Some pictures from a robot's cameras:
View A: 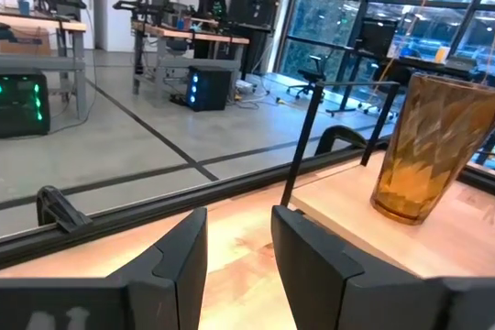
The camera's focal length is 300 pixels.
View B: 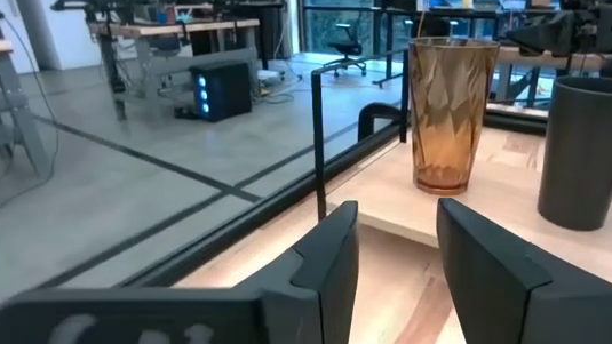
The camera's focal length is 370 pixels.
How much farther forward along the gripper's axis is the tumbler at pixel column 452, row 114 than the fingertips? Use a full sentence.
Moving straight along its axis, the tool tip reaches the level of the tumbler at pixel column 452, row 114 after 25.0cm.
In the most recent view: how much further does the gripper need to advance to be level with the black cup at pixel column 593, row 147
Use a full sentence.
The forward distance from the fingertips along the tool axis to the black cup at pixel column 593, row 147 is 18.9cm.
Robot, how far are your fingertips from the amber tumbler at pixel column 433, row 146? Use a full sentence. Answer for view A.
The straight-line distance between the gripper tips and the amber tumbler at pixel column 433, row 146 is 28.5cm.
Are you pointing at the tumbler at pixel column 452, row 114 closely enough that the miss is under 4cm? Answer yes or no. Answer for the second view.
no
